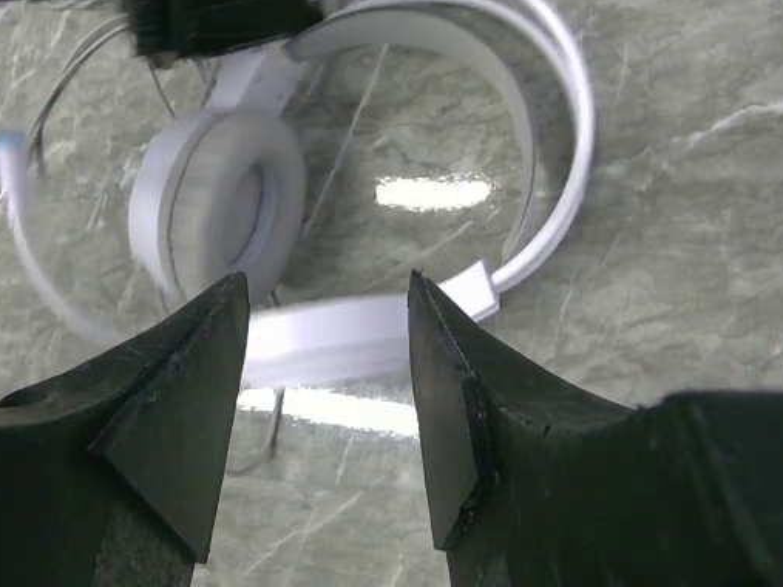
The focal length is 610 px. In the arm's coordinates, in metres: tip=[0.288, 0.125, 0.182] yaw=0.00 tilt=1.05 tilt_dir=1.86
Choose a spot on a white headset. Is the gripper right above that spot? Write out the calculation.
White headset: pixel (216, 201)
Spot straight below the gripper: (467, 284)
Gap right in the picture ≈ -0.096 m
Gap up in the picture ≈ 0.035 m
Picture right, in the arm's axes = (cos(yaw), sin(yaw)) = (cos(0.00), sin(0.00)) = (1.000, 0.000)
Picture up, in the arm's axes = (-sin(yaw), cos(yaw)) = (0.000, 1.000)
Move = gap right × picture right + gap up × picture up = -0.096 × (1.000, 0.000) + 0.035 × (0.000, 1.000) = (-0.096, 0.035) m
New position = tip + move = (0.288, 0.125) + (-0.096, 0.035) = (0.192, 0.160) m
Length of the move = √((-0.096)² + 0.035²) = 0.102 m
Lined up (within 0.02 m)? 0.102 ≥ 0.02, so no
